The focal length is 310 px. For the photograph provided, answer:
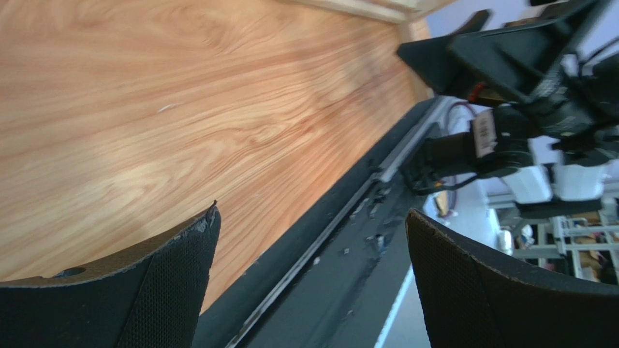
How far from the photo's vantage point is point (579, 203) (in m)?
0.402

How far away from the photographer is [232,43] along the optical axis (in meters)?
0.243

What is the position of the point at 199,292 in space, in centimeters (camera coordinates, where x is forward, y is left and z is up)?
(12.5, 4.6, -4.6)

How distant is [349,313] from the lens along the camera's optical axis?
0.290m

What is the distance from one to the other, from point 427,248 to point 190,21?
21.1 centimetres

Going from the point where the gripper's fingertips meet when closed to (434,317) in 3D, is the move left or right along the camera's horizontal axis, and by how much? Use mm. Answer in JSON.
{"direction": "right", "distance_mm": 45}

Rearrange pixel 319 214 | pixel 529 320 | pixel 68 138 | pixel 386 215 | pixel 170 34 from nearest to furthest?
pixel 529 320 → pixel 68 138 → pixel 170 34 → pixel 319 214 → pixel 386 215

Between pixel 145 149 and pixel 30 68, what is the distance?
6.0 centimetres

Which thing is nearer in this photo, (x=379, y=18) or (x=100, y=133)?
(x=100, y=133)

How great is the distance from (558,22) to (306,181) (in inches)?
9.42

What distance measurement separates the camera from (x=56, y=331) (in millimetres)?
57

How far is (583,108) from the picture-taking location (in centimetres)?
31.4

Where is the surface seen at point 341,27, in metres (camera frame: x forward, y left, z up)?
(0.377, -0.033, 0.180)

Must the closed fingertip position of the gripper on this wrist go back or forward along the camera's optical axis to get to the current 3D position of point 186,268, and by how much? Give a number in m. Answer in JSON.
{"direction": "back", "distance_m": 0.037}

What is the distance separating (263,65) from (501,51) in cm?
19.6

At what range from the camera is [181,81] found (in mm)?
203

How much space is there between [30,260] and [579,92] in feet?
1.438

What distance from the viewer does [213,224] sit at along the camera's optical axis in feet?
0.466

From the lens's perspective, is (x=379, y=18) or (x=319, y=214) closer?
(x=319, y=214)

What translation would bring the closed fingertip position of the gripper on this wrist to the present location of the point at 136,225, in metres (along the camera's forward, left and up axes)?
(0.020, 0.095, -0.008)

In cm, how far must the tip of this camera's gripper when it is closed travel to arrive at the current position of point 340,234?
16.0

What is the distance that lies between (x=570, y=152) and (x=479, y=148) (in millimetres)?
96

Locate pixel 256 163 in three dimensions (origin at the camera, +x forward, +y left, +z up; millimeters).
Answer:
(240, 44, 11)

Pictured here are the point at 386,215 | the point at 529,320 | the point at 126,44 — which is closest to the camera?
the point at 529,320

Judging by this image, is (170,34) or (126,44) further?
(170,34)

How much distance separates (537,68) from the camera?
0.844 ft

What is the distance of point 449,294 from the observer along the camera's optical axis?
4.04 inches
